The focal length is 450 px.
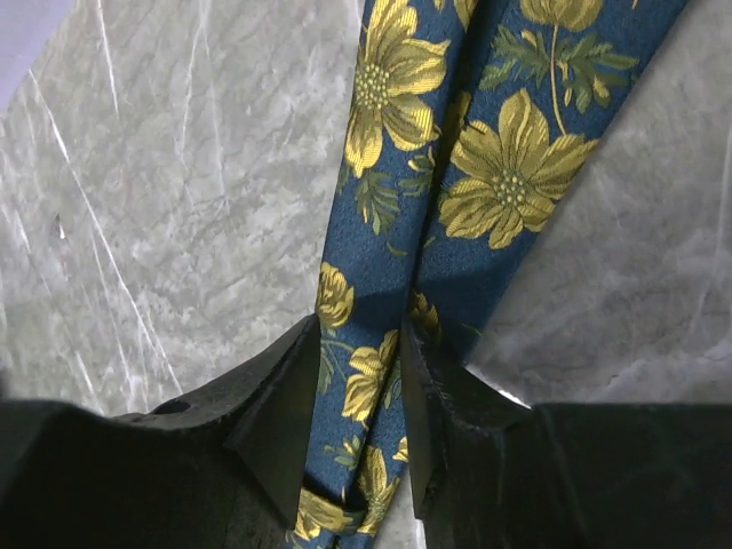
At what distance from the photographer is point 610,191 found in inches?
4.40

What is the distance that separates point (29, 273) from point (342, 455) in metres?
0.30

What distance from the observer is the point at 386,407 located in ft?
0.51

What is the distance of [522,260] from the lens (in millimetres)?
125

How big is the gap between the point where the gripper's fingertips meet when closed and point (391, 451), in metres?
0.05

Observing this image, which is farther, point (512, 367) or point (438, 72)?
point (512, 367)

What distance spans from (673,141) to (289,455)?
0.12 metres

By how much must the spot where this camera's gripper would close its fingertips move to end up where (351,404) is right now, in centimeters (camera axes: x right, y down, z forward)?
(-0.3, 2.7, 0.4)

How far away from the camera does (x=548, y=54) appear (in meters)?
0.11

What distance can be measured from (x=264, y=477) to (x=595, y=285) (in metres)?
0.09

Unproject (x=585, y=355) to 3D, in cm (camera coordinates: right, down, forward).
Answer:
(5.8, 2.3, 12.3)

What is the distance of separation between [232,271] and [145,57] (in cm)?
10.5

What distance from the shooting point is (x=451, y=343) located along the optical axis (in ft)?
0.46

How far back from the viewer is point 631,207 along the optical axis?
4.32 inches

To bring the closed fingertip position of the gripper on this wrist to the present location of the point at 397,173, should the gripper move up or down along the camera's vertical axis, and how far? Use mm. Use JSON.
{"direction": "up", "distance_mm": 46}

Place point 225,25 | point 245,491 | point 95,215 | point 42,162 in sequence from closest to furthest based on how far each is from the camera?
point 245,491, point 225,25, point 95,215, point 42,162

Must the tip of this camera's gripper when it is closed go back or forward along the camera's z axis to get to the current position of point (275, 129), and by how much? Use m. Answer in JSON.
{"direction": "forward", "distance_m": 0.019}

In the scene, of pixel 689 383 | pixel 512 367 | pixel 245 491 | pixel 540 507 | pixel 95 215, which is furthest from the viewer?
pixel 95 215

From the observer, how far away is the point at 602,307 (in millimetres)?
118

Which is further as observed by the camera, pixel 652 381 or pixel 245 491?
pixel 652 381

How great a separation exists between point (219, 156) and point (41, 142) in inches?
6.54

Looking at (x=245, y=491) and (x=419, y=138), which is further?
(x=419, y=138)

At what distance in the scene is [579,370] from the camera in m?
0.12

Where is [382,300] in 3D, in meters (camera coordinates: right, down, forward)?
(0.002, 0.009, 0.139)

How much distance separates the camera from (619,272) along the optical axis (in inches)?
4.50

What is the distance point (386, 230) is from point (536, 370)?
6.0cm

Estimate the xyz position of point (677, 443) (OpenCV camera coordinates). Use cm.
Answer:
(2.2, 1.2, 3.2)
